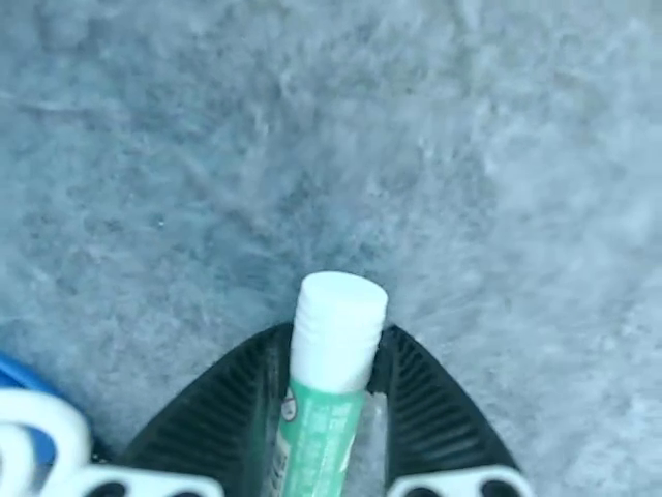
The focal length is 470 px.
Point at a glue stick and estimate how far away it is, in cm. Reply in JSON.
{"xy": [341, 305], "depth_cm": 10.6}
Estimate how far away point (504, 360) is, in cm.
13.7
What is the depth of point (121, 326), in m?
0.139
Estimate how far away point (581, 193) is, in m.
0.119
